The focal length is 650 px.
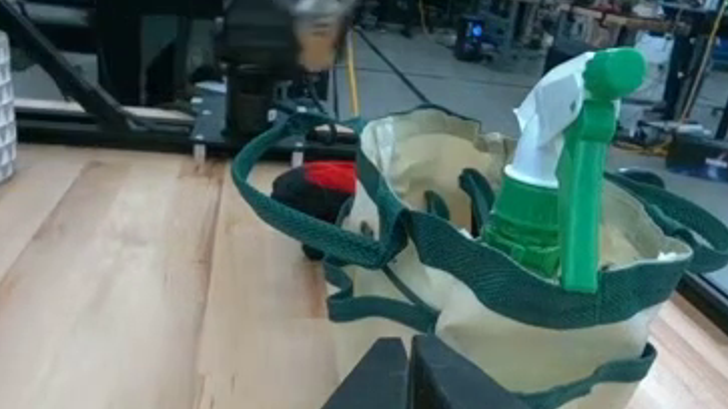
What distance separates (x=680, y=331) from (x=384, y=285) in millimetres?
326

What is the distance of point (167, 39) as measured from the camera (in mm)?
1164

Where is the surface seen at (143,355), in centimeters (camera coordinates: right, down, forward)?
(-13.0, 9.0, 37.5)

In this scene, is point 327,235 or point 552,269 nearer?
point 552,269

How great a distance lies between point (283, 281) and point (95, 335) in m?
0.143

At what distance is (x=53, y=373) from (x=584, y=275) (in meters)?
0.288

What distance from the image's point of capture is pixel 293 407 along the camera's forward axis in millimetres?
349

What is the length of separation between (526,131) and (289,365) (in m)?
0.210

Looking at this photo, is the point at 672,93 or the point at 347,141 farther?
the point at 672,93

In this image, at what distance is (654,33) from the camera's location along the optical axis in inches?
182.95

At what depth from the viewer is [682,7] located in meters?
4.356

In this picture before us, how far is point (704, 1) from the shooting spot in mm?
4335

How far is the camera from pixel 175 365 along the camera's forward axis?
1.211ft

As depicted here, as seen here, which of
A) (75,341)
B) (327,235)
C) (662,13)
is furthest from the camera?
(662,13)

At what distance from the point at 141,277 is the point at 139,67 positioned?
810mm

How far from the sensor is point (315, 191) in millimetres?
488

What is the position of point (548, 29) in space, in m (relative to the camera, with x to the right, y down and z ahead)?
(1.661, -1.572, 6.025)

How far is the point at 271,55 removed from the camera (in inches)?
26.46

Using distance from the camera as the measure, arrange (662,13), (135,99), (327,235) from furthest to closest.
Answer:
1. (662,13)
2. (135,99)
3. (327,235)

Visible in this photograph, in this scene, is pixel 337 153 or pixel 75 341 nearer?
pixel 75 341

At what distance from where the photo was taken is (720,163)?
13.509 ft

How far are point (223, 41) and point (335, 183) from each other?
25.3 centimetres

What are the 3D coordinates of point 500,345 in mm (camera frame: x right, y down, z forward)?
(49, 51, 232)
